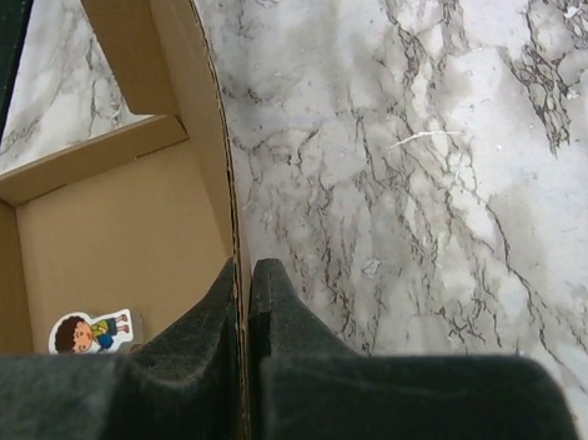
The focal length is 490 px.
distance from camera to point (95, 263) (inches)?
Its depth is about 11.9 in.
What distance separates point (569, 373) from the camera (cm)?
The camera is 23.6 cm from point (569, 373).
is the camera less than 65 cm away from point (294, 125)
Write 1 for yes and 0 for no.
1
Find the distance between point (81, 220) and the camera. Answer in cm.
The depth is 31.4 cm.
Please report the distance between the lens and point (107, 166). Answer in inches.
Somewhere near 12.6 in.
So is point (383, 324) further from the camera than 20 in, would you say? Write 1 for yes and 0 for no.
0
